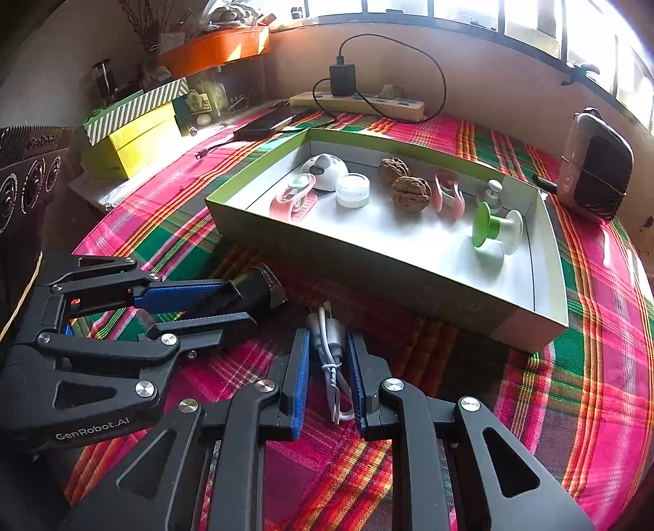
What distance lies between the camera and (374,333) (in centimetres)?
13.1

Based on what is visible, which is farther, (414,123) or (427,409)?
(414,123)

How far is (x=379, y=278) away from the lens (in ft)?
0.43

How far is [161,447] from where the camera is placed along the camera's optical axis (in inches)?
1.86

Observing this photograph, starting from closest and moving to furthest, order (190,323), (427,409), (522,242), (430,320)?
(427,409), (190,323), (430,320), (522,242)

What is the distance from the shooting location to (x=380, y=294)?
0.462ft

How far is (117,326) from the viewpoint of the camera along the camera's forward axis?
14.2 cm

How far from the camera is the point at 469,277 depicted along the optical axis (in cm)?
14.6

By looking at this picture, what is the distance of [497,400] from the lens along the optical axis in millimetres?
98

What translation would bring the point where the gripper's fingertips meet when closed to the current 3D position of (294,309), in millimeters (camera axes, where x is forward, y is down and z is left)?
(15, -16, 19)

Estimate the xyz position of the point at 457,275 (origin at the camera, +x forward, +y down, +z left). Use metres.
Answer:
(0.148, 0.001, -0.086)

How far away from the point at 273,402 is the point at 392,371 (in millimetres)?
67

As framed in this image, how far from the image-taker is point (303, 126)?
340mm

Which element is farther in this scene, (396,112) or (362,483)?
(396,112)

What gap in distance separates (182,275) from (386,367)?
0.513ft

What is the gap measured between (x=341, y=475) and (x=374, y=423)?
50 millimetres

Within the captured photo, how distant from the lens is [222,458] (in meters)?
0.05

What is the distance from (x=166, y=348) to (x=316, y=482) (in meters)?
0.09

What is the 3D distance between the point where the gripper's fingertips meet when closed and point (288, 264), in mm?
61

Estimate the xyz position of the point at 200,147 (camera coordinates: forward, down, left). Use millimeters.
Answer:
(337, -207, 204)

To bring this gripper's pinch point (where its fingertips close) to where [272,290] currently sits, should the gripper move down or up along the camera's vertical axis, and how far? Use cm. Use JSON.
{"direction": "up", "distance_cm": 2.8}

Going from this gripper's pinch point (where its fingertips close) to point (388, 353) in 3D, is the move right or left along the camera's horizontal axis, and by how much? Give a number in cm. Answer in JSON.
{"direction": "right", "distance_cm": 3.2}

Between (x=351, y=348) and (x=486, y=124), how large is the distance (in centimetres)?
52.6

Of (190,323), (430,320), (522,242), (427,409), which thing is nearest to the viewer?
(427,409)

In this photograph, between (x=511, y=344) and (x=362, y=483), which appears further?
(x=511, y=344)

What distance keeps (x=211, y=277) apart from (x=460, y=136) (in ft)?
1.30

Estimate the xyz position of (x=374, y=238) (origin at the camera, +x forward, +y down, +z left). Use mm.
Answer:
(174, -25, -35)
